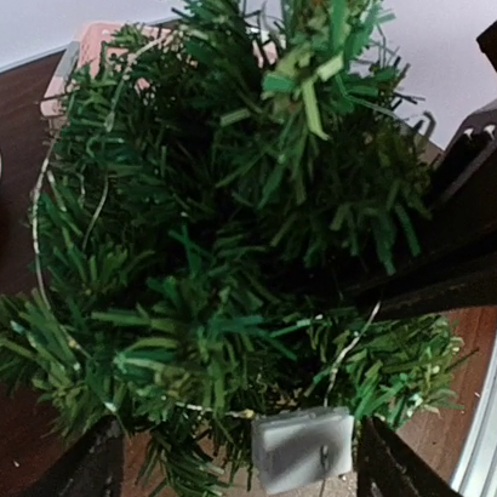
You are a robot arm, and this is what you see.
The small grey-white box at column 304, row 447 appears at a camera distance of 3.6 in.
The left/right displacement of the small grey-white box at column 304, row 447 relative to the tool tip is 0.6 in to the right.
